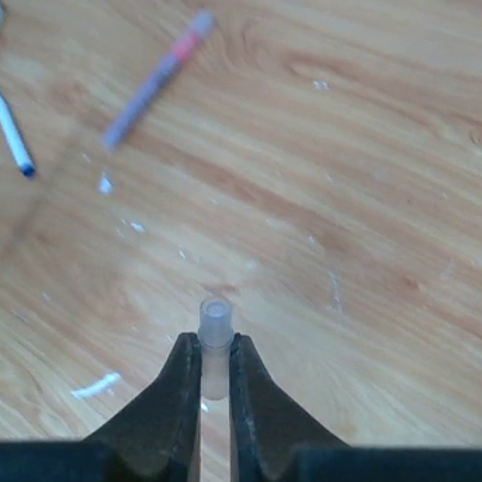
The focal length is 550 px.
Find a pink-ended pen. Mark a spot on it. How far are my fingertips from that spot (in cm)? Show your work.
Where the fingertips would meet: at (198, 346), depth ≈ 14.9 cm
Pink-ended pen: at (200, 28), depth ≈ 38.6 cm
Ahead = object depth - fingertip depth = 38.6 - 14.9 = 23.7 cm
Right of the fingertips ≈ -0.9 cm
Down from the fingertips ≈ -19.4 cm
Distance = sqrt(ahead^2 + right^2 + down^2) = sqrt(23.7^2 + (-0.9)^2 + (-19.4)^2) = 30.6 cm
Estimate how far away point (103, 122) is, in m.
0.393
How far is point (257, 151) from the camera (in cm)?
35.7
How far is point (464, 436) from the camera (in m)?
0.288
